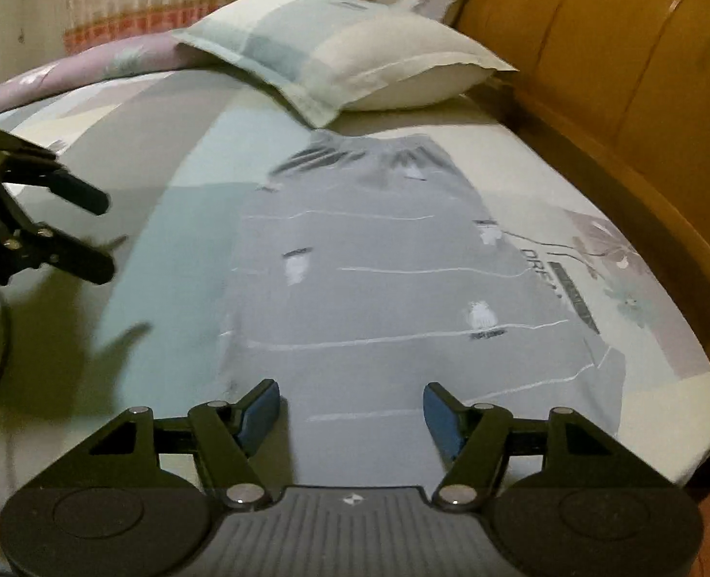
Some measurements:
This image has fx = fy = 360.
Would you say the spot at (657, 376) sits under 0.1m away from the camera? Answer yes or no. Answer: no
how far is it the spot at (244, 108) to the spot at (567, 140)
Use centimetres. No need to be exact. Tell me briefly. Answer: distance from the spot at (244, 108) to the spot at (567, 140) is roughly 49cm
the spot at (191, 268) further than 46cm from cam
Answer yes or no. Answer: no
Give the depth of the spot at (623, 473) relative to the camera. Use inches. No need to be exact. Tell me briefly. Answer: The z-distance from the camera to the spot at (623, 473) is 2in.
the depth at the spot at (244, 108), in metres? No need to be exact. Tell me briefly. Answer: The estimated depth of the spot at (244, 108) from the camera is 0.47m.
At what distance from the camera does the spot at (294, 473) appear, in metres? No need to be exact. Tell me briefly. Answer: The camera sees the spot at (294, 473) at a depth of 0.13m.
